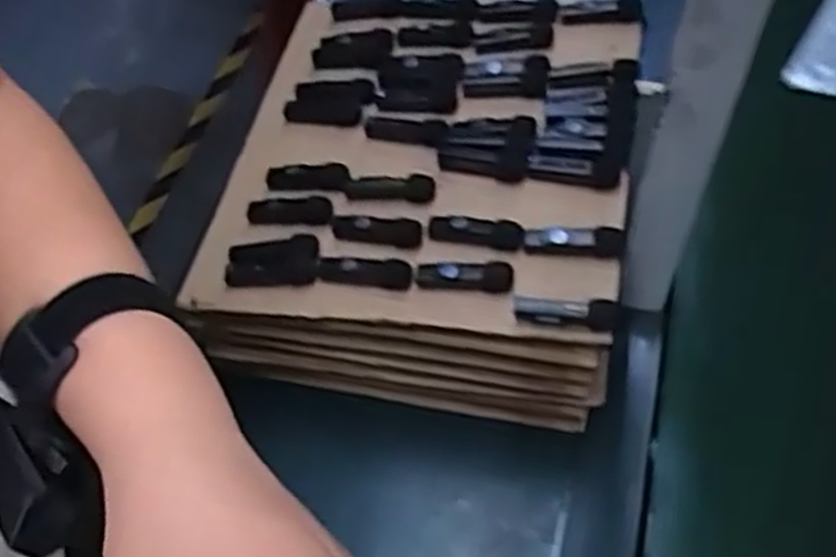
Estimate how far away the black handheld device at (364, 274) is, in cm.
61.4
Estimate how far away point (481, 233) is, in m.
0.609
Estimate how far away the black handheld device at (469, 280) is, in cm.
59.4
